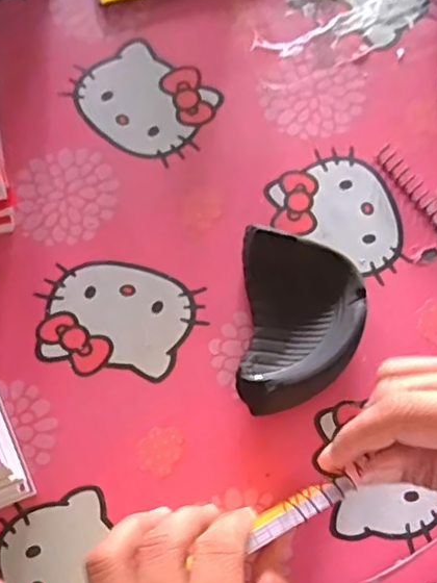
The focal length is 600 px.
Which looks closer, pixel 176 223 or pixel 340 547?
pixel 340 547

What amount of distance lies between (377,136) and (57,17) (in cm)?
22.1

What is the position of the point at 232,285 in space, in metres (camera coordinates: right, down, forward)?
(0.008, 0.001, 0.366)

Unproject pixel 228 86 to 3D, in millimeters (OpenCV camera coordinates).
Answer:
(6, -120, 429)

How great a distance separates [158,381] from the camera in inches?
13.42

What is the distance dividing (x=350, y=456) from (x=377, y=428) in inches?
0.71

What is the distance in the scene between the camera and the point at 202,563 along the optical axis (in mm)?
198

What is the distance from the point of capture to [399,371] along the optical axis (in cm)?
25.0

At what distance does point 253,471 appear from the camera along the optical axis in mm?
317

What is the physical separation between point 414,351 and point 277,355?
8.4 cm

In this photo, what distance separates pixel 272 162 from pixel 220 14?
11.3 centimetres

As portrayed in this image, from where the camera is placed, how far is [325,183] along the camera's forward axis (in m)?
0.400

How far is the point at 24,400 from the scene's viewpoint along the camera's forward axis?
331 millimetres

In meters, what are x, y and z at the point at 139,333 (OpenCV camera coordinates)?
(-0.046, 0.028, 0.352)

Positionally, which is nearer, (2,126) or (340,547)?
(340,547)

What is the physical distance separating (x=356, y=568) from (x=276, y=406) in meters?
0.099

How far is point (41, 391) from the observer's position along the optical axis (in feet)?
1.094

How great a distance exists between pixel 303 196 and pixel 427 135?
89 mm

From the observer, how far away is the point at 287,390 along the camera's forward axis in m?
0.314

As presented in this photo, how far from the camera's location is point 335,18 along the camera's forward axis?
1.490ft
